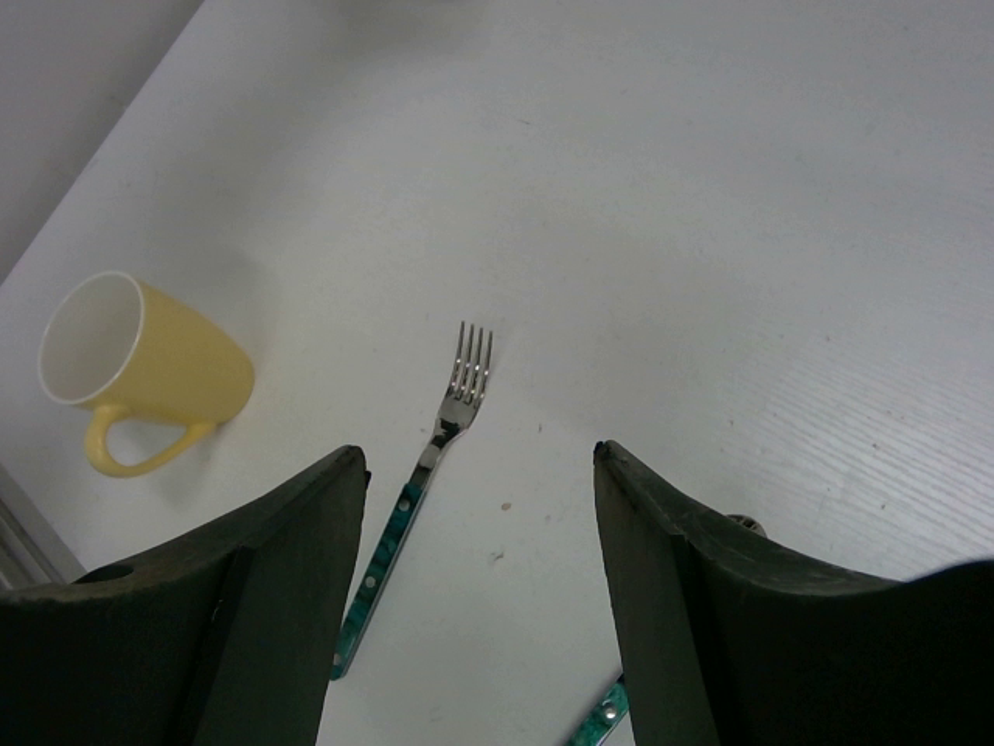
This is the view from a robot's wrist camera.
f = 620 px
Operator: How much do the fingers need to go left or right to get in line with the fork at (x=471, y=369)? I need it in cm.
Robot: Left: 1.1 centimeters
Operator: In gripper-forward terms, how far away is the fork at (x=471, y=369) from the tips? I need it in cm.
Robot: About 15.8 centimeters
